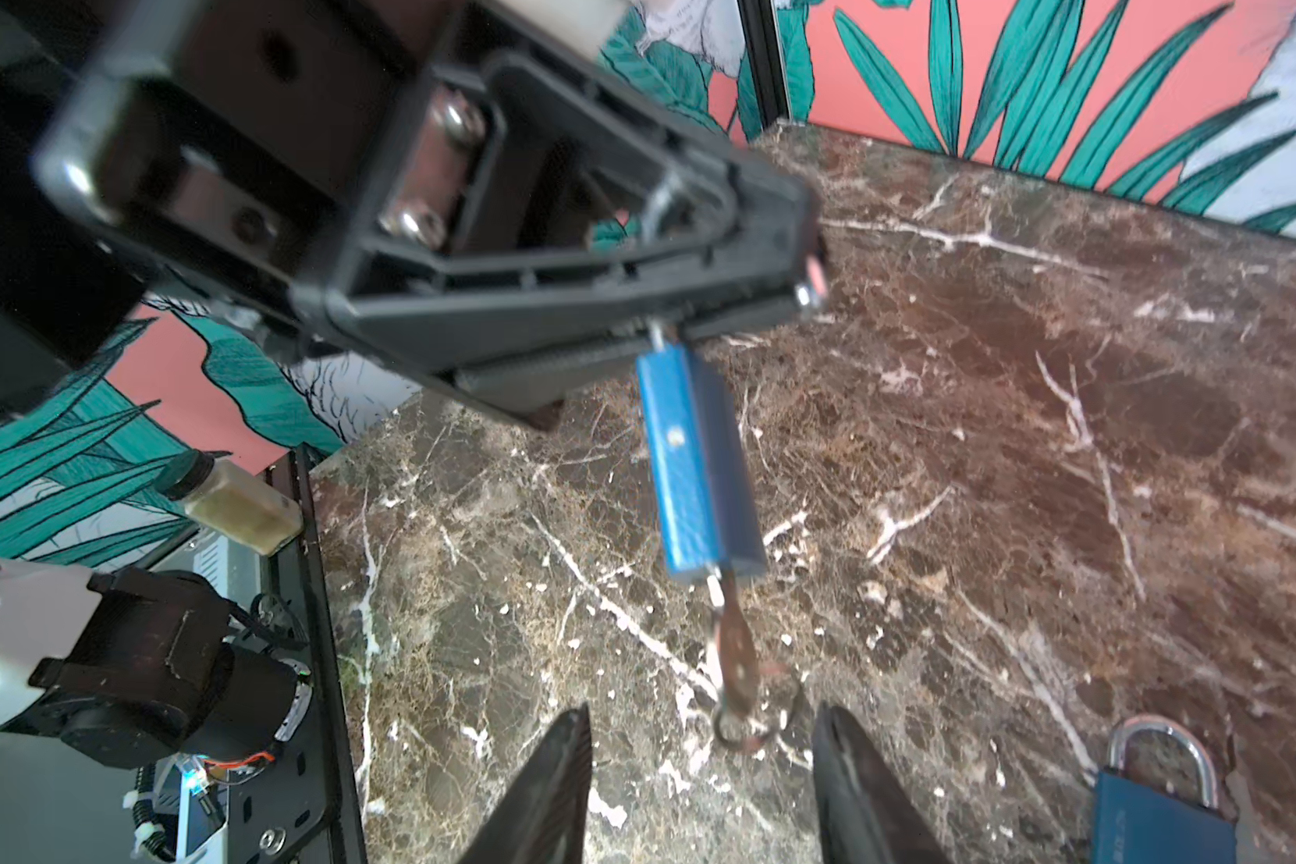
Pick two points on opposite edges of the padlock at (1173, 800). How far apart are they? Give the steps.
True size ≈ 5.2 cm
Edges: (1095, 800), (1218, 800)
Size in pixels = 1218 - 1095 = 123 px
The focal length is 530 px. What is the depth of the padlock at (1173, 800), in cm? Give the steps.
Depth = focal length × true size / size in pixels = 530 × 5.2 / 123 = 22.4 cm
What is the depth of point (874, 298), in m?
0.459
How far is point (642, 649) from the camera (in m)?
0.342
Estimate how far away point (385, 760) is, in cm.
35.3
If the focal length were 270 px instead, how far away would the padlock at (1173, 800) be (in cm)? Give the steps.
Depth = focal length × true size / size in pixels = 270 × 5.2 / 123 = 11.4 cm
